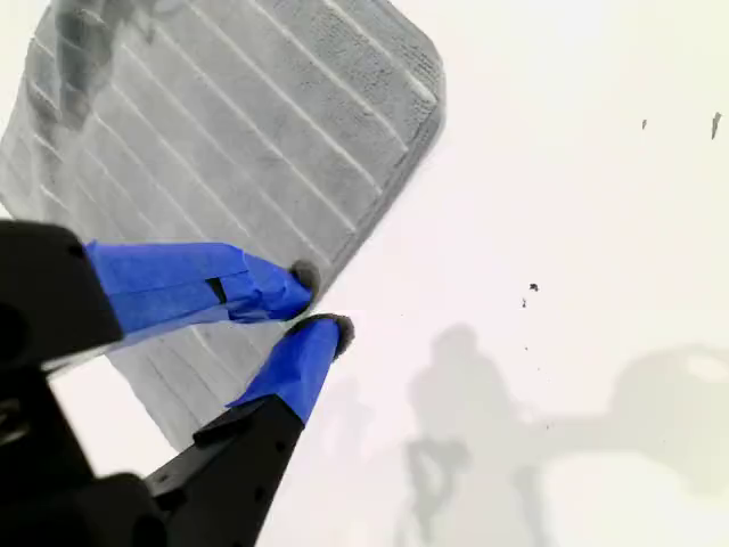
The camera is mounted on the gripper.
Q: Between point <304, 121> and point <710, 59>, which is further from where the shot was taken?
[A] point <304, 121>
[B] point <710, 59>
A: A
Q: Point <703, 410> vs point <368, 57>: is the first one nearer the camera?
[A] Yes
[B] No
A: A
Q: How far into the scene is point <649, 451>, counting from the camera?
[A] 35 cm
[B] 21 cm
A: B
Q: depth from camera for point <546, 438>
[A] 23 cm
[B] 11 cm
[C] 5 cm
[D] 3 cm
A: A
Q: Depth reading at point <504, 138>?
[A] 23 cm
[B] 45 cm
A: A
Q: Please estimate how far point <368, 57> lies from point <504, 138>.
[A] 12 cm
[B] 6 cm
[C] 8 cm
A: C
